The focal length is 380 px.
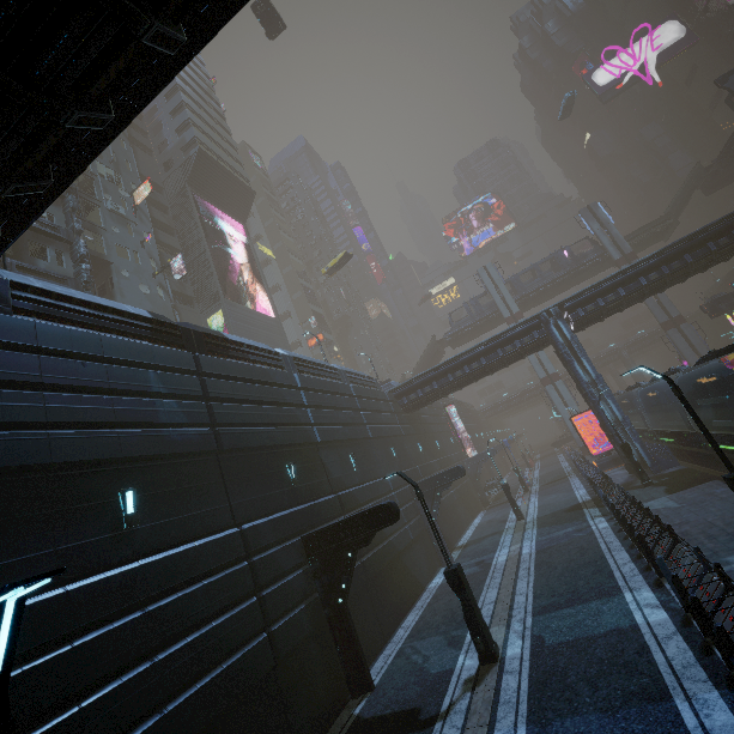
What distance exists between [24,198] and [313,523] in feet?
40.8

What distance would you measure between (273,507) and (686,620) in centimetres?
1155

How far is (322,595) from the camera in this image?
42.0 feet

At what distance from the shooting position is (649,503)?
18651mm

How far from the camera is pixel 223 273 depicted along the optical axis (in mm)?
76180

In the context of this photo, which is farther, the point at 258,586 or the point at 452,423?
the point at 452,423

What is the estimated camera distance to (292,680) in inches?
423

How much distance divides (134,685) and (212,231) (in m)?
54.0

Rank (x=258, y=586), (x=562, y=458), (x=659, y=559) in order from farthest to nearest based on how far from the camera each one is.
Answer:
(x=562, y=458) → (x=258, y=586) → (x=659, y=559)

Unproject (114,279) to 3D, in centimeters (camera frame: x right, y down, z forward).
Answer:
(-1910, -661, 2867)

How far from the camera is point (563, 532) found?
782 inches

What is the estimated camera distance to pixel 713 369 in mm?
18103

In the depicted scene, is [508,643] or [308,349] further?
[308,349]

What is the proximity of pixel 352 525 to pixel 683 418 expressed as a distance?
79.5ft

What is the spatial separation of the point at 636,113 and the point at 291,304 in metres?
79.3

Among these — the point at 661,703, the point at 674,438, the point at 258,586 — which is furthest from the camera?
the point at 674,438

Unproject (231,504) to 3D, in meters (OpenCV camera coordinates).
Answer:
(-4.15, 4.23, 11.78)

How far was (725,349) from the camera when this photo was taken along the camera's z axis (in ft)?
47.8

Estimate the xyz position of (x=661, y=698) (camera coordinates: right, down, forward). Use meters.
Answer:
(5.46, 6.15, 7.25)

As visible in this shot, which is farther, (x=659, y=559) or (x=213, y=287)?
(x=213, y=287)

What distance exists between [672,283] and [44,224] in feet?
132

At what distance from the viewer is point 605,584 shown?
1248cm

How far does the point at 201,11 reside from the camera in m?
5.28
